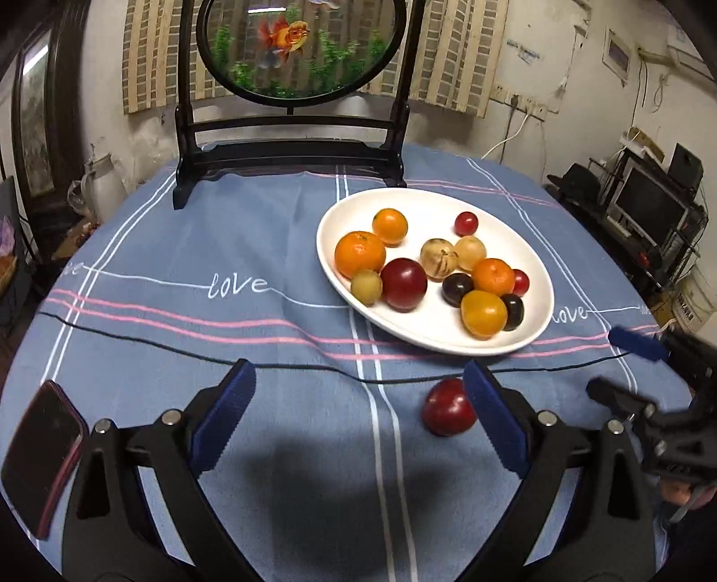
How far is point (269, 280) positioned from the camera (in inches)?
9.40

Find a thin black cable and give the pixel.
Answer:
(181, 351)

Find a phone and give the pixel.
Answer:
(41, 447)

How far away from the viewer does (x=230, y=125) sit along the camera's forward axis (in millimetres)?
330

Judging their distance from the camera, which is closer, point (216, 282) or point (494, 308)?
point (494, 308)

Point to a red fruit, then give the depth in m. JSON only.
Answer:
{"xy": [448, 408], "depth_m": 0.149}

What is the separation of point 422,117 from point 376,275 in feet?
3.279

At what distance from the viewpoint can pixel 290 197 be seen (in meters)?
0.354

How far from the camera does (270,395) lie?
0.168m

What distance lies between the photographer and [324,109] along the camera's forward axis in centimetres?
88.0

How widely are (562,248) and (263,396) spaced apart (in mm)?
456

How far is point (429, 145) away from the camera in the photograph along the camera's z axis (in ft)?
3.320

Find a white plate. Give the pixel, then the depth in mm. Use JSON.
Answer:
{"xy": [430, 204], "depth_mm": 348}

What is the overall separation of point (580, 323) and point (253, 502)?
0.360 m

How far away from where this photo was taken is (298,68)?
0.975ft

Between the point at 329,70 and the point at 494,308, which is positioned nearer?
the point at 494,308

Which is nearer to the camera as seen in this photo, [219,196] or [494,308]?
[494,308]

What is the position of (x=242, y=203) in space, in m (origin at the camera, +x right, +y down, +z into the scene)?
(-0.153, -0.107, 0.332)

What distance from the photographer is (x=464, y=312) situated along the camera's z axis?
21.2 cm

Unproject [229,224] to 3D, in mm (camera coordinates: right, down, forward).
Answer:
(-153, -72, 297)

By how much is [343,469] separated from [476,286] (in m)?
0.193
